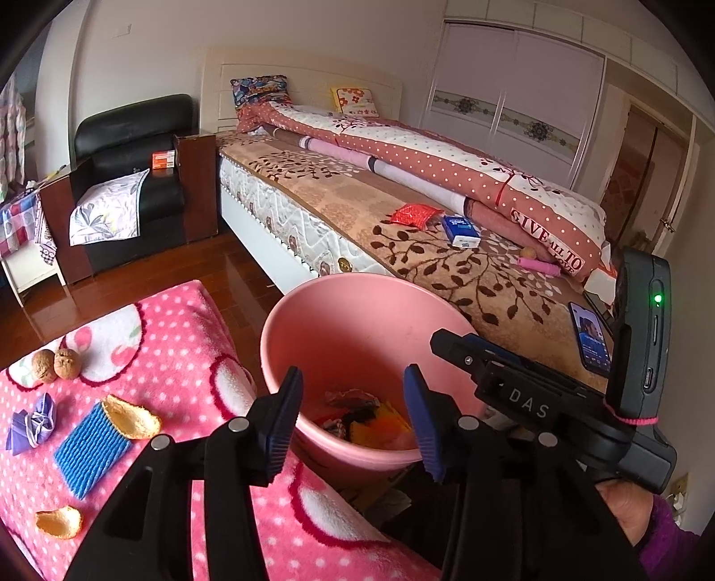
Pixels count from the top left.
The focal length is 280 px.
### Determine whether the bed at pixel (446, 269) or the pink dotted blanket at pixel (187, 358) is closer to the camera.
The pink dotted blanket.

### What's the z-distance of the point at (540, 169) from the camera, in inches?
73.6 inches.

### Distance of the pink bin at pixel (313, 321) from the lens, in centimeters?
32.0 centimeters.

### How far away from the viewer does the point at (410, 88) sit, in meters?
2.140 meters.

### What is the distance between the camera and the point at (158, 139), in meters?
1.077 meters.

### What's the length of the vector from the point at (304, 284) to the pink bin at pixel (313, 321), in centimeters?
4.8 centimeters.

